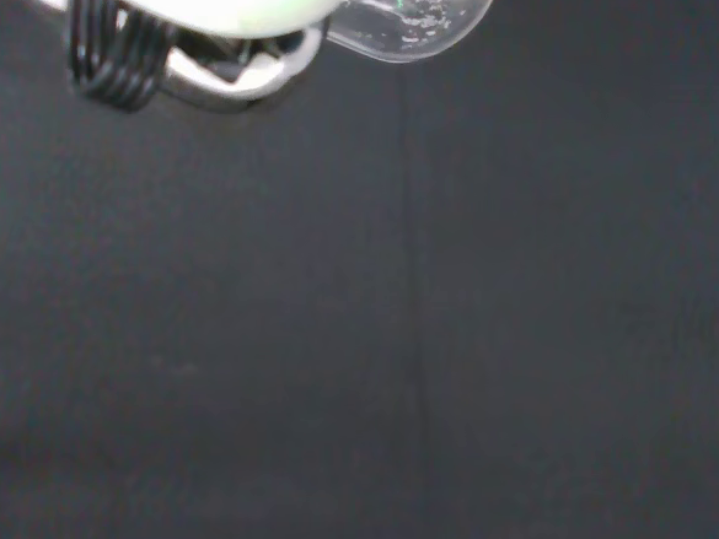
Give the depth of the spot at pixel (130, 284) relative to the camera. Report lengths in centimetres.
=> About 32.7cm
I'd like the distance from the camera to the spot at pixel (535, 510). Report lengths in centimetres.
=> About 30.1cm
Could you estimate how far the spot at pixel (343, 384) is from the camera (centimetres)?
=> About 31.7cm
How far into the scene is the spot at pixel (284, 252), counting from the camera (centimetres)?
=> About 34.8cm
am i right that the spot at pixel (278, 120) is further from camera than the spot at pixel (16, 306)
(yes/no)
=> Yes
